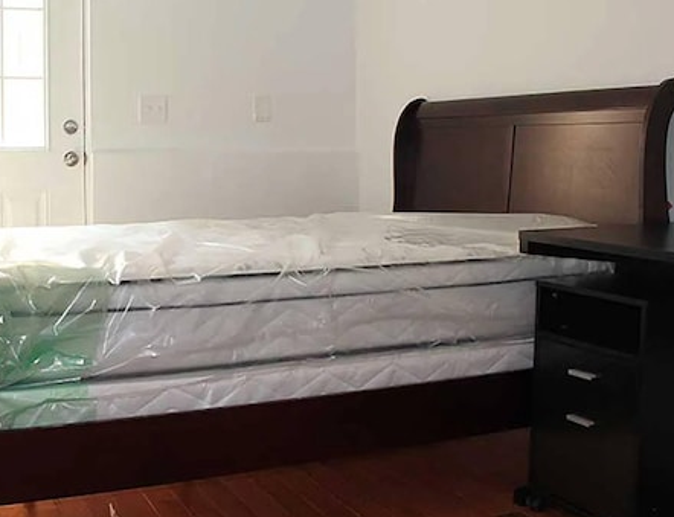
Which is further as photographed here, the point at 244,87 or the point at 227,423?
the point at 244,87

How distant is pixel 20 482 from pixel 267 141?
8.82ft

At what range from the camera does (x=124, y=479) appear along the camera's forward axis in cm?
218

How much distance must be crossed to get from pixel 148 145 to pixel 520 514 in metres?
2.38

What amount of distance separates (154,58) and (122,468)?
2.52 metres

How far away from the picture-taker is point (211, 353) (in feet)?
7.46

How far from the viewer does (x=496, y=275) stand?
8.65 ft

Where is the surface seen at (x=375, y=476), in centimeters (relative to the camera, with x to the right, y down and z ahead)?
(11, 64, 299)

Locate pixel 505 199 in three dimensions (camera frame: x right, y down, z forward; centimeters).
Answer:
(58, -21, 348)

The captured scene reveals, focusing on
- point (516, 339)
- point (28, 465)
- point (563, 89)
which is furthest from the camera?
point (563, 89)

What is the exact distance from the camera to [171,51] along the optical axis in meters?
4.32

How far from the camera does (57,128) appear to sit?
165 inches

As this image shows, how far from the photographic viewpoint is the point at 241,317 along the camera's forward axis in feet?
7.54

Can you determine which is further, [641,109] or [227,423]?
[641,109]

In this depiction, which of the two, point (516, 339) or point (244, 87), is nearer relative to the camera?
point (516, 339)

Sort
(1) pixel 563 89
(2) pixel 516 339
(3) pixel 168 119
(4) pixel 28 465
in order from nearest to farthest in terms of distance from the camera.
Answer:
(4) pixel 28 465
(2) pixel 516 339
(1) pixel 563 89
(3) pixel 168 119

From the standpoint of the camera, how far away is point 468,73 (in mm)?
3803

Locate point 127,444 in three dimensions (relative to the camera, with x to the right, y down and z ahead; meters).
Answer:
(-0.46, 0.40, 2.17)

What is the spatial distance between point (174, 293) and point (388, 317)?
0.56m

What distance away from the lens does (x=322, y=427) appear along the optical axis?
238cm

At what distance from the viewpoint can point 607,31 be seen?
123 inches

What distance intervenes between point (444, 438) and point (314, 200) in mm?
2237

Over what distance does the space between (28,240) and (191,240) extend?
1.77 feet
